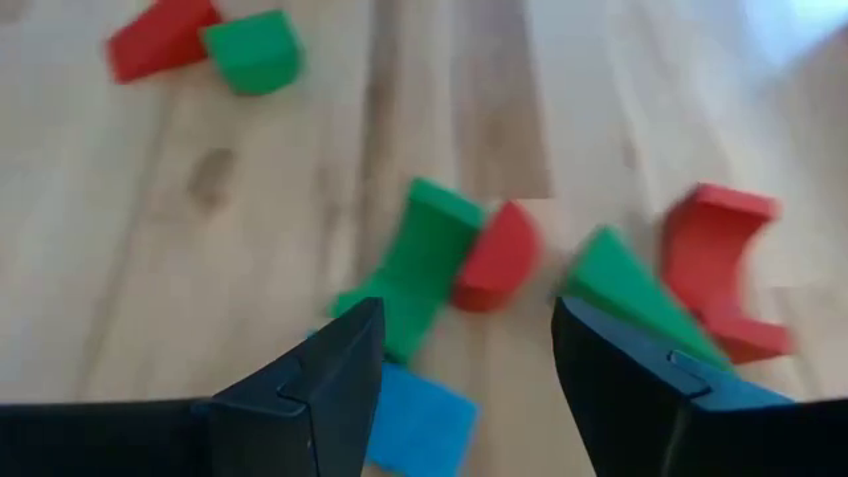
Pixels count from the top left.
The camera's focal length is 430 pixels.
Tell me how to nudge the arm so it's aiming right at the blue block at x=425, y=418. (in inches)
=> left: 0.5 inches; down: 2.2 inches
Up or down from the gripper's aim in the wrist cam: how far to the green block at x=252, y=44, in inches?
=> up: 2.8 inches
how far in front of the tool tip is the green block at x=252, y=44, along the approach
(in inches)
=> 4.8 inches
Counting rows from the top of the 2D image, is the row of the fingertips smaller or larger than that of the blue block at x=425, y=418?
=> smaller
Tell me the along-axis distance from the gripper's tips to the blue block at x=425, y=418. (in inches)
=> 0.9 inches
